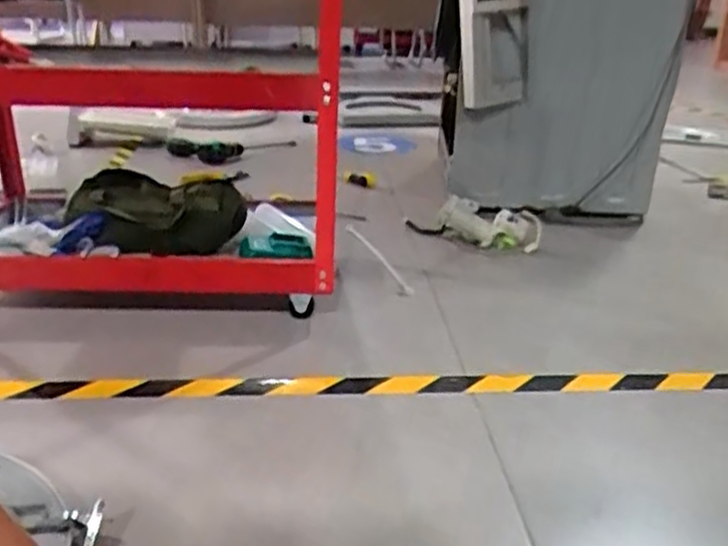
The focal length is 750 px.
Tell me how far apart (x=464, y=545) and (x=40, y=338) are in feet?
2.715

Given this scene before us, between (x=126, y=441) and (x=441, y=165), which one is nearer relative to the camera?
(x=126, y=441)

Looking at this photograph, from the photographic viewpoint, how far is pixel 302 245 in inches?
48.64

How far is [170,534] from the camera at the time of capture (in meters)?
0.789

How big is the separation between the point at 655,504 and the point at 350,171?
1333 mm

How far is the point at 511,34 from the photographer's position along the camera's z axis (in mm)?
1440

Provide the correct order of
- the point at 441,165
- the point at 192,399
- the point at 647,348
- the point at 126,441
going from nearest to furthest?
the point at 126,441, the point at 192,399, the point at 647,348, the point at 441,165

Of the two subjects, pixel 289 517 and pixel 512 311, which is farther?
pixel 512 311

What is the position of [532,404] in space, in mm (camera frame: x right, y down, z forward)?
(234, 182, 1036)

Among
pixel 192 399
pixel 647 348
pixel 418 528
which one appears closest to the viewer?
pixel 418 528

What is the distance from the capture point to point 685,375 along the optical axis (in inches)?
42.43

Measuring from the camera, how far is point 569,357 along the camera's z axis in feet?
3.997

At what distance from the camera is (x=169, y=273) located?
1.252 metres

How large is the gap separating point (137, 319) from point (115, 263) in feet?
0.347

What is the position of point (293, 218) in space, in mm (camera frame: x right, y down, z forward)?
(-130, -100, 1374)

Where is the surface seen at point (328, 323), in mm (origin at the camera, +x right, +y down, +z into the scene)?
(-60, 84, 1245)

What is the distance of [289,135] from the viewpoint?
2533 mm

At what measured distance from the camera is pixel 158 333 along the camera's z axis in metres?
1.228

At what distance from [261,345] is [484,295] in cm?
40.1

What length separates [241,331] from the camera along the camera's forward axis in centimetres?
120.0

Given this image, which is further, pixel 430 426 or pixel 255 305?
pixel 255 305

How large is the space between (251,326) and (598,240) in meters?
0.890

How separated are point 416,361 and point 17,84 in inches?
30.60
